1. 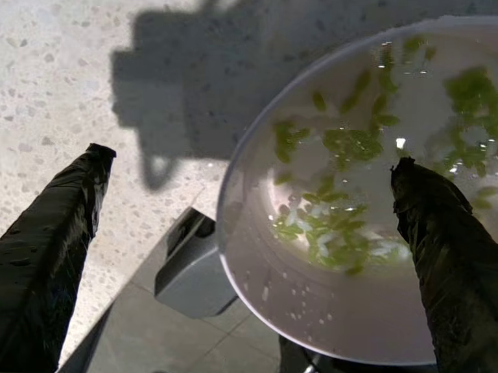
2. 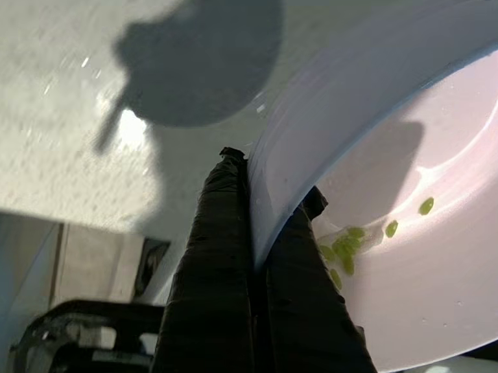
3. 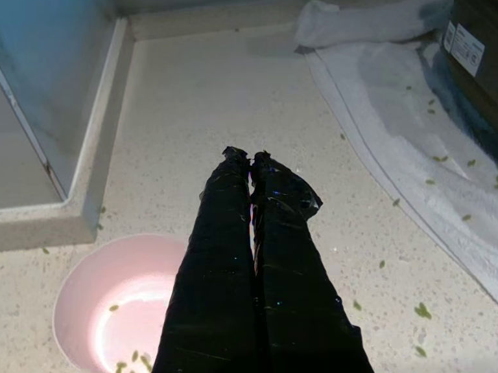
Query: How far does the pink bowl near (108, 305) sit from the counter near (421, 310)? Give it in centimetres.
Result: 24.8 cm
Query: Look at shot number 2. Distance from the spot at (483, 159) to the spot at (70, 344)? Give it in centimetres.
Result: 26.3 cm
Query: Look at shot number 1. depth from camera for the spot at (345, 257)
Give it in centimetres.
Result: 19.5 cm
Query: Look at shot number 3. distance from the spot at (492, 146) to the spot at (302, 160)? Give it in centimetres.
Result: 18.8 cm
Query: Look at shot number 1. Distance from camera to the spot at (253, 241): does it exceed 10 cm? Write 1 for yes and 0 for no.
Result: 1
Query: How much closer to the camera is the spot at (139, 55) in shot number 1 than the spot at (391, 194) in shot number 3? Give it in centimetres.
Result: 26.1 cm
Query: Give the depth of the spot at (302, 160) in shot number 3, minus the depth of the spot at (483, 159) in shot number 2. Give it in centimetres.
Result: 28.7 cm
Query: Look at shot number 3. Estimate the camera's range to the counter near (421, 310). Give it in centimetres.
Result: 33.1 cm
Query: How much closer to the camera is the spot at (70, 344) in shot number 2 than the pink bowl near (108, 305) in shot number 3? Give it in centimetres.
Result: 6.5 cm
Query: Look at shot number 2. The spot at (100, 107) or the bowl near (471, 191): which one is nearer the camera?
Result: the bowl near (471, 191)
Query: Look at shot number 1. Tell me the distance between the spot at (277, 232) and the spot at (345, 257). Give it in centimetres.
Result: 3.4 cm
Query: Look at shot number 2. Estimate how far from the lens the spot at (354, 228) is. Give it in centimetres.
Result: 17.5 cm
